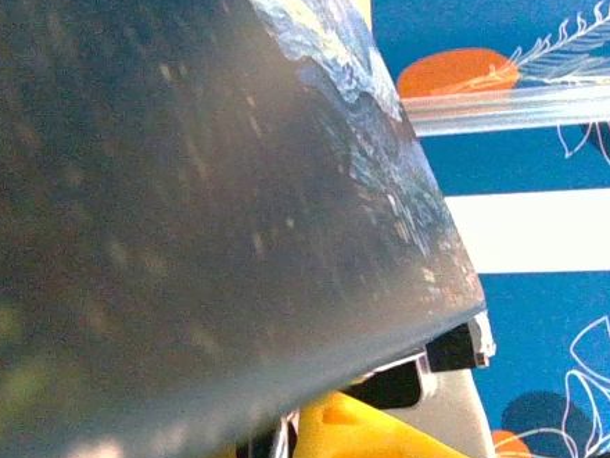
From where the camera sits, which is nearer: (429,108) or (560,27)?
(560,27)

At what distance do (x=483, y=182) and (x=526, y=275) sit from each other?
0.462 ft

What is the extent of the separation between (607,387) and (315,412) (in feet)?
2.40

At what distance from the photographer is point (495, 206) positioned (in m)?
0.78

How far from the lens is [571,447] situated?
67.9 cm

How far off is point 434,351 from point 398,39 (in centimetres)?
55.5

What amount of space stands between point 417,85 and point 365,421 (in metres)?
0.74

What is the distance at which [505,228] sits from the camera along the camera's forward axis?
2.523 feet

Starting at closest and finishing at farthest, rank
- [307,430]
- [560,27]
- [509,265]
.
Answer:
[307,430] < [560,27] < [509,265]

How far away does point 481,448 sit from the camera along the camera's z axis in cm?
19.1

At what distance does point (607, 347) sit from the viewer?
27.96 inches

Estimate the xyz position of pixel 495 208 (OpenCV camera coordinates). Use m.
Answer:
(0.262, -0.028, 0.779)

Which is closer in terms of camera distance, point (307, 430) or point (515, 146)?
point (307, 430)

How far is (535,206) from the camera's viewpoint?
77.4 centimetres

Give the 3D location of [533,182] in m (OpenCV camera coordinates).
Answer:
(0.315, -0.065, 0.784)

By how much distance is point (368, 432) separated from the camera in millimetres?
77

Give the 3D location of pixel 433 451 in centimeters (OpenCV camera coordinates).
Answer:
(1.7, 2.9, 7.3)

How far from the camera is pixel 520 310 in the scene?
0.73 metres

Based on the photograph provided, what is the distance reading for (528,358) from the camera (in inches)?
28.13

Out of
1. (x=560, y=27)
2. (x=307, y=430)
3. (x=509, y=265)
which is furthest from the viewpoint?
(x=509, y=265)

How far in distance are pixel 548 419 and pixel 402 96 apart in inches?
18.25

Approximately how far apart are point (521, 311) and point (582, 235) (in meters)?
0.14

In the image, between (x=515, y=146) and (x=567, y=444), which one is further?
(x=515, y=146)
